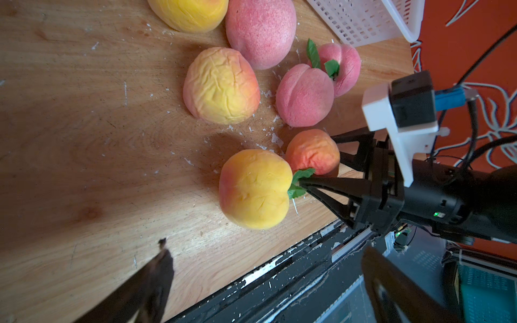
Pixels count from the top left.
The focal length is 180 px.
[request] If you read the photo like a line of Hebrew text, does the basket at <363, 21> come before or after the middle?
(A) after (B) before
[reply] B
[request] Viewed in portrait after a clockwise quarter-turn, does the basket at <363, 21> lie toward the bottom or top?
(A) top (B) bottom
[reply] B
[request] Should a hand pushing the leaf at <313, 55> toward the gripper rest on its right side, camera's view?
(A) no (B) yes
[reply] B
